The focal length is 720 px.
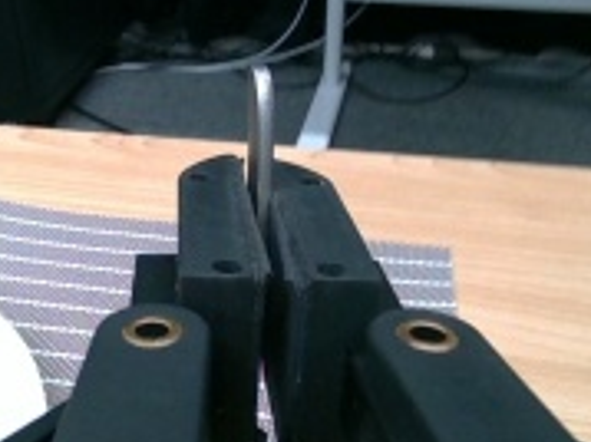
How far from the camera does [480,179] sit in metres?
0.37

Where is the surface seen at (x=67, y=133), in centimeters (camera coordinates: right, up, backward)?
(-13.2, 5.1, -40.0)

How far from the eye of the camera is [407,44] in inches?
78.13

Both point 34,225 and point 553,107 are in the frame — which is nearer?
point 34,225

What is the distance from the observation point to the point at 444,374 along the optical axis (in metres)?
0.07

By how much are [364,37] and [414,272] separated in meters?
1.78

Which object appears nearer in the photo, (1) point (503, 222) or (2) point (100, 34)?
(1) point (503, 222)

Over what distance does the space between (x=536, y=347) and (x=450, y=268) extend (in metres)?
0.05

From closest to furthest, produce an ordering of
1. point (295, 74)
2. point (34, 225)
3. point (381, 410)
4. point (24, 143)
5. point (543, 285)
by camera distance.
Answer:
point (381, 410) < point (543, 285) < point (34, 225) < point (24, 143) < point (295, 74)

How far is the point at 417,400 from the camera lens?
0.07m

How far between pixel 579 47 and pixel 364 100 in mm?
603

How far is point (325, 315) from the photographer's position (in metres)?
0.08

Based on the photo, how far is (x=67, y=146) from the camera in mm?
389

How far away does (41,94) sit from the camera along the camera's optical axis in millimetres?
1524

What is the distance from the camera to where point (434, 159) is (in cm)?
38.4

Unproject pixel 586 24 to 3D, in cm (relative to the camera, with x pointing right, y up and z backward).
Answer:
(72.1, 49.8, -189.6)

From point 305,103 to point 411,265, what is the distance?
144.4cm
